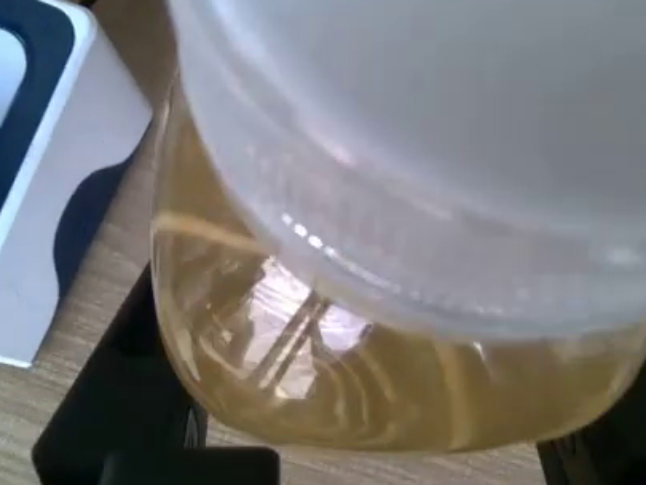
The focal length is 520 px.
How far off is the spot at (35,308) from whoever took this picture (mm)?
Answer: The camera is 156mm from the spot at (35,308).
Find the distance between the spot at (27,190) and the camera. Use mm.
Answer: It's about 132mm away.
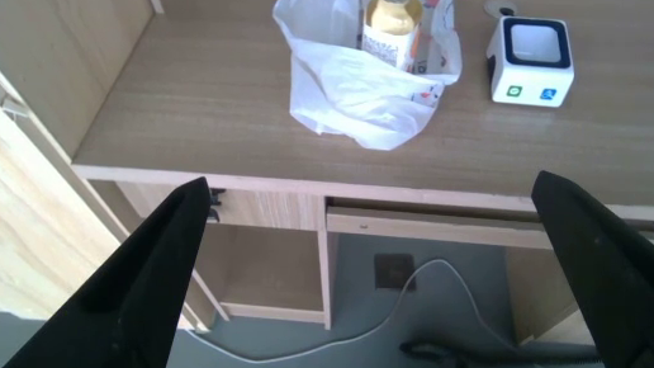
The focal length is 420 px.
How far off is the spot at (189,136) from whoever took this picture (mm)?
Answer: The camera is 559mm from the spot at (189,136).
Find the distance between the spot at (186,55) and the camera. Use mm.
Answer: It's about 662mm away.
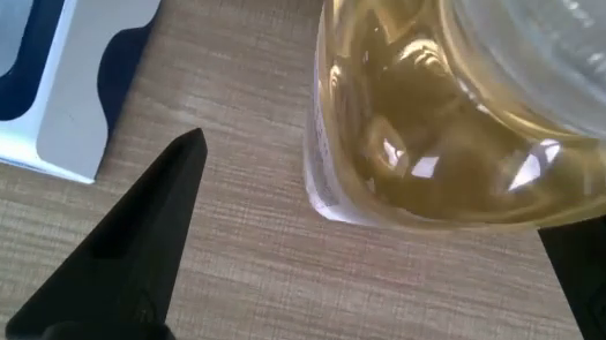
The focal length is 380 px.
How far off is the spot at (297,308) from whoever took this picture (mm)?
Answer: The camera is 174mm from the spot at (297,308).
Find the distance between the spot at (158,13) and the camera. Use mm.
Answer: It's about 192mm away.
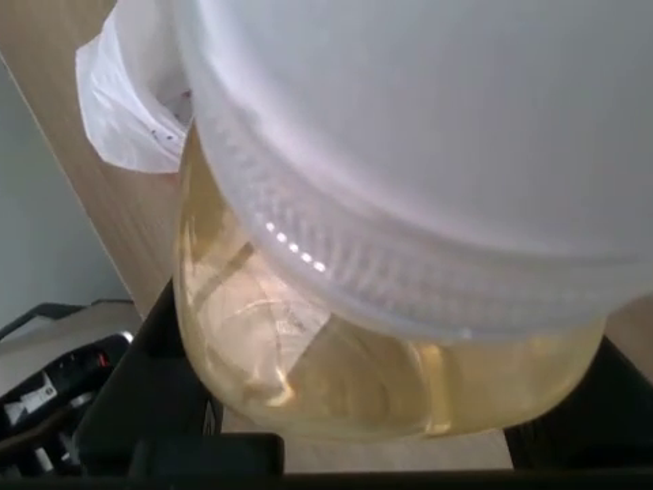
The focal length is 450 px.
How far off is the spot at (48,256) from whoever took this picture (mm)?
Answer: The camera is 1122mm from the spot at (48,256).
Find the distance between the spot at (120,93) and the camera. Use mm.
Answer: It's about 385mm away.
